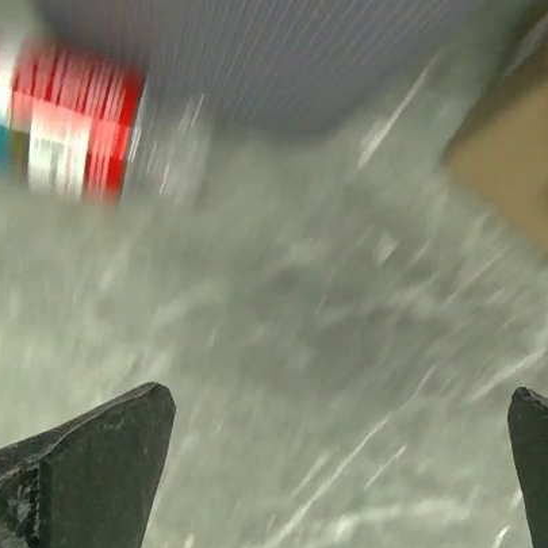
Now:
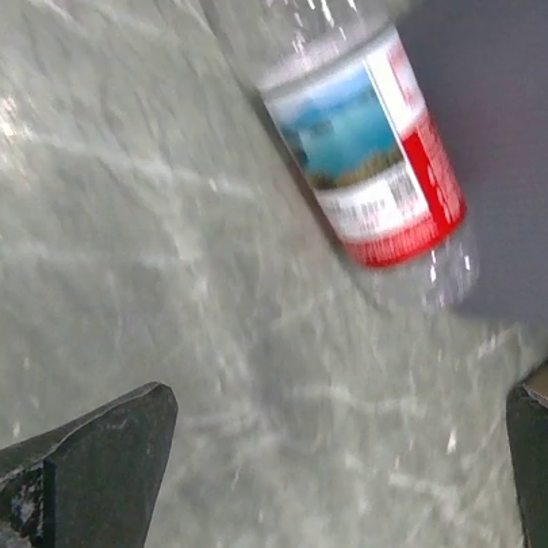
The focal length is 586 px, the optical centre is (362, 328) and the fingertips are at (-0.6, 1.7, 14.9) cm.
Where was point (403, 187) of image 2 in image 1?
[49, 142]
